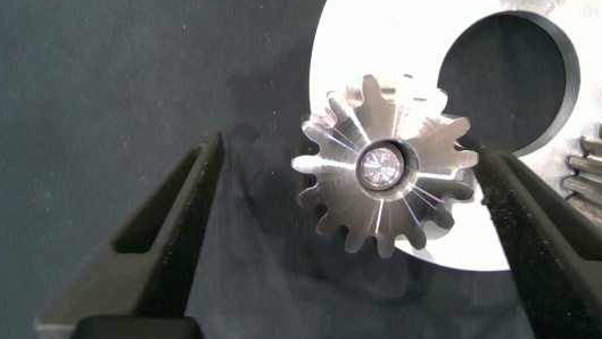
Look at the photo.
**Which would the camera see as farther away: the spot at pixel (266, 91) or the spot at pixel (431, 99)?**
spot at pixel (266, 91)

**Give the depth of the spot at pixel (485, 88) relative to the camera. [mm] Number only.**
129

**Find the distance between the spot at pixel (460, 284) and the camera. [mm] Number only.**
147

